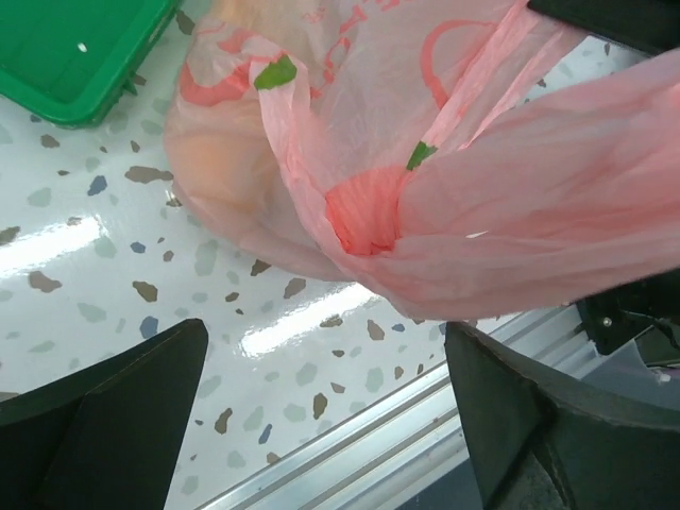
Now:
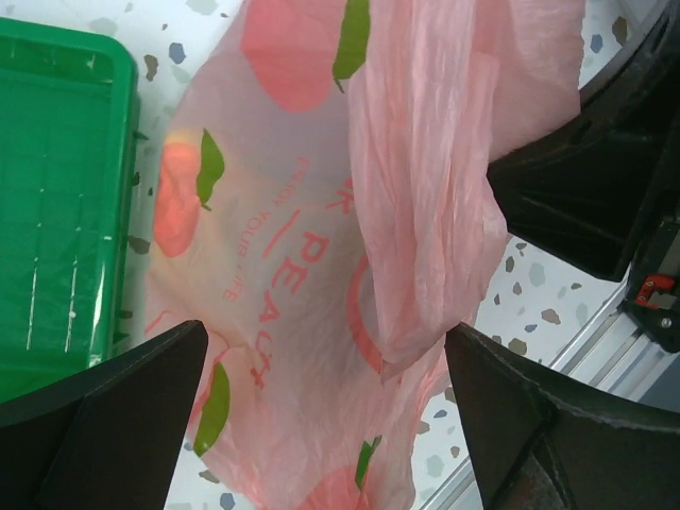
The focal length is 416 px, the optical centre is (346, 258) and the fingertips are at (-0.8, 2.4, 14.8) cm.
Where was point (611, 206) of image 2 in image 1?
out of view
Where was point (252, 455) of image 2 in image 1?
[299, 136]
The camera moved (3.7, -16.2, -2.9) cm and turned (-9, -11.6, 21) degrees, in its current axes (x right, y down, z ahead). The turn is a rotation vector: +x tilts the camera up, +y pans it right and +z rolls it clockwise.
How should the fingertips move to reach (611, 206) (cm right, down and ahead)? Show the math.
In image 1: out of view, so can't triangulate
Depth by eye ~ 14.6 cm
Right of the camera = (x - centre x) * depth / focal length = (611 - 346) * 14.6 / 416 = 9.3 cm
Down from the camera = (y - centre y) * depth / focal length = (206 - 258) * 14.6 / 416 = -1.8 cm
From the fingertips = (right, down, depth) - fingertips = (9.3, -1.8, 14.6) - (-0.8, 2.4, 14.8) = (10.1, -4.2, -0.2) cm
Between the fingers? no
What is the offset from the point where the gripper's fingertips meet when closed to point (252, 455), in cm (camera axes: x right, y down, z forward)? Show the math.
In image 1: (299, 136)
Lens distortion: small
With the camera's turn undone = (299, 136) rotated by (9, 11.6, -21) degrees = (327, 76)
Shift in y = 76 - 455 = -379 px
Pixels from centre = 76 - 258 = -182 px
Depth = (focal length * move down - pixels from centre * move ahead) / shift = (416 * (-16.2) - (-182) * (-2.9)) / (-379) = (-6739.2 - 527.8) / (-379) = -7267 / (-379) = 19.2 cm
Right of the camera = (x - centre x) * depth / focal length = (252 - 346) * 19.2 / 416 = -4.3 cm
Down from the camera = (y - centre y) * depth / focal length = (455 - 258) * 19.2 / 416 = 9.1 cm
From the fingertips = (right, down, depth) - fingertips = (-4.3, 9.1, 19.2) - (-0.8, 2.4, 14.8) = (-3.5, 6.7, 4.4) cm
Between the fingers? no
